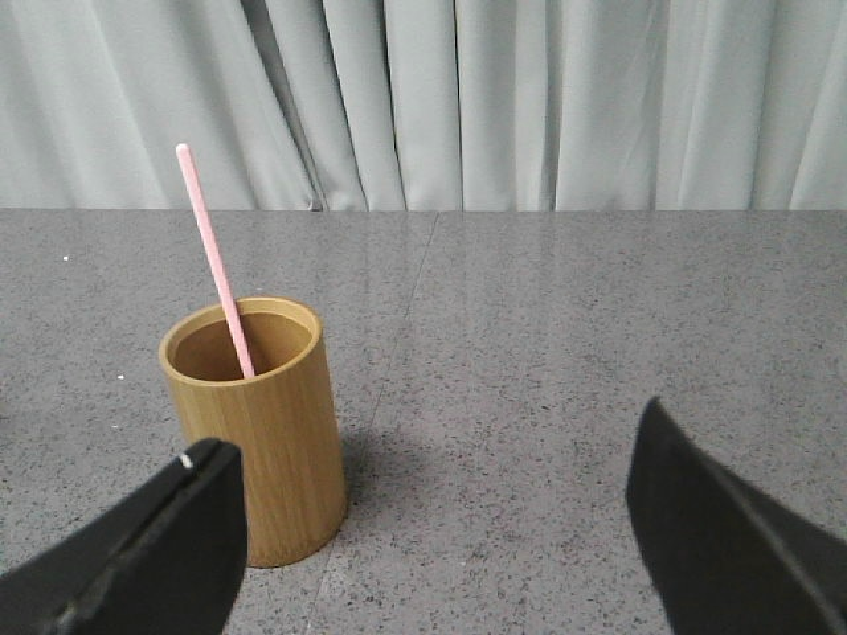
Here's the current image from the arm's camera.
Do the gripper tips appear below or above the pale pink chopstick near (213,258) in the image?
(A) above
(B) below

(B)

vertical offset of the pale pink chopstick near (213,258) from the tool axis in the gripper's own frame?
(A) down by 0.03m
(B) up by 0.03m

(A)

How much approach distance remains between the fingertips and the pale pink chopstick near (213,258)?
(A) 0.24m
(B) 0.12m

(A)

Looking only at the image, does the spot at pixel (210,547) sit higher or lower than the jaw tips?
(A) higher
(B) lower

(B)

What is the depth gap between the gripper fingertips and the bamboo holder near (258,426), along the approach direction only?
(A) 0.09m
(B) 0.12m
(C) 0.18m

(C)

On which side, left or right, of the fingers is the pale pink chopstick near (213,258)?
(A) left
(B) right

(A)

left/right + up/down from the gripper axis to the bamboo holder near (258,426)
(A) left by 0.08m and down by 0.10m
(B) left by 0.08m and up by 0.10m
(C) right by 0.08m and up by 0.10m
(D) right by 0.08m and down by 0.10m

(A)

